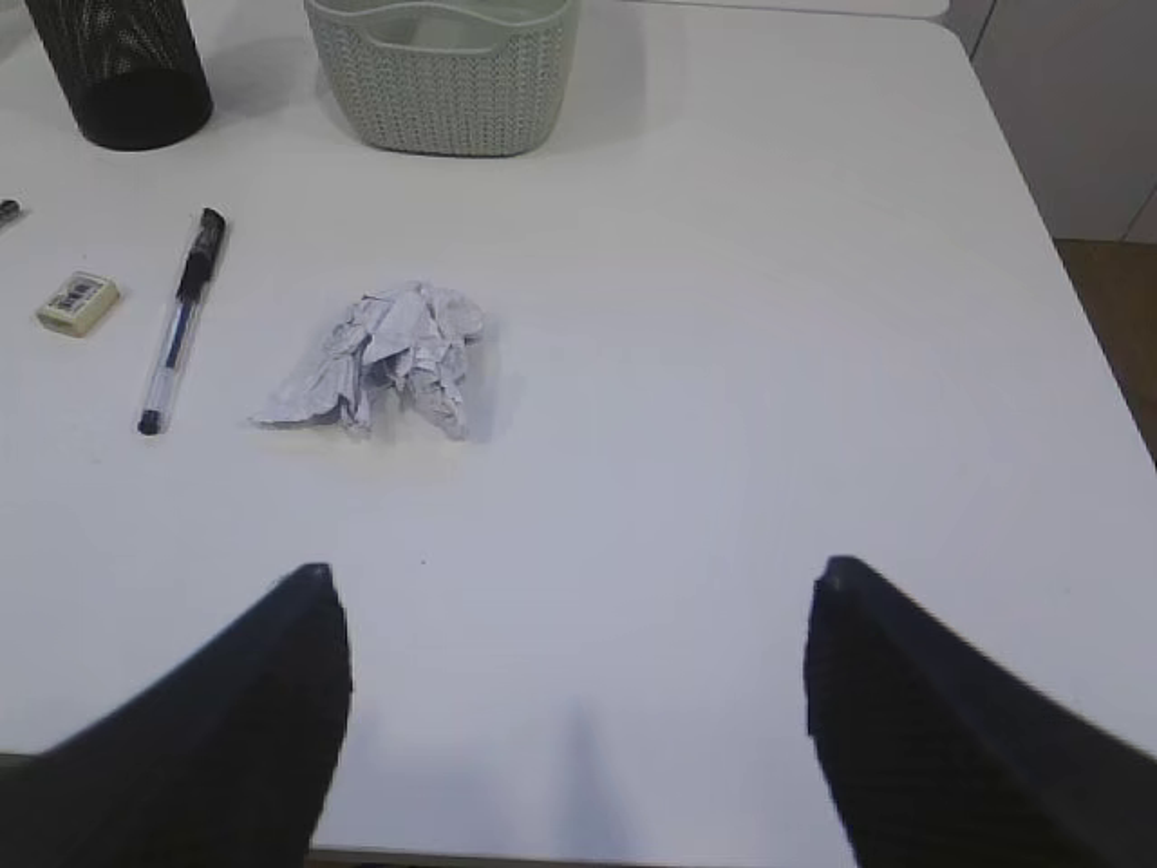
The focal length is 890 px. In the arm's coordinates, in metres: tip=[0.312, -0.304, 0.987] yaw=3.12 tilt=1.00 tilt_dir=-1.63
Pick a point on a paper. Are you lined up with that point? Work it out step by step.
Paper: at (400, 339)
Where the gripper would land if lowered straight down: (532, 826)
Offset right in the picture ~ -0.061 m
Offset up in the picture ~ 0.194 m
Picture right, in the arm's axes = (cos(yaw), sin(yaw)) = (cos(3.12), sin(3.12)) = (-1.000, 0.022)
Picture up, in the arm's axes = (-sin(yaw), cos(yaw)) = (-0.022, -1.000)
Move = offset right * picture right + offset up * picture up = -0.061 * (-1.000, 0.022) + 0.194 * (-0.022, -1.000) = (0.057, -0.195) m
New position = tip + move = (0.312, -0.304) + (0.057, -0.195) = (0.369, -0.499) m
Length of the move = sqrt(0.057**2 + (-0.195)**2) = 0.203 m
Lined up (within 0.02 m)? 0.203 >= 0.02, so no
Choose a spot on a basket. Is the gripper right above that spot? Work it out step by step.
Basket: at (447, 76)
Where the gripper would land if lowered straight down: (532, 826)
Offset right in the picture ~ -0.051 m
Offset up in the picture ~ 0.371 m
Picture right, in the arm's axes = (cos(yaw), sin(yaw)) = (cos(3.12), sin(3.12)) = (-1.000, 0.022)
Picture up, in the arm's axes = (-sin(yaw), cos(yaw)) = (-0.022, -1.000)
Move = offset right * picture right + offset up * picture up = -0.051 * (-1.000, 0.022) + 0.371 * (-0.022, -1.000) = (0.043, -0.372) m
New position = tip + move = (0.312, -0.304) + (0.043, -0.372) = (0.355, -0.676) m
Length of the move = sqrt(0.043**2 + (-0.372)**2) = 0.374 m
Lined up (within 0.02 m)? 0.374 >= 0.02, so no
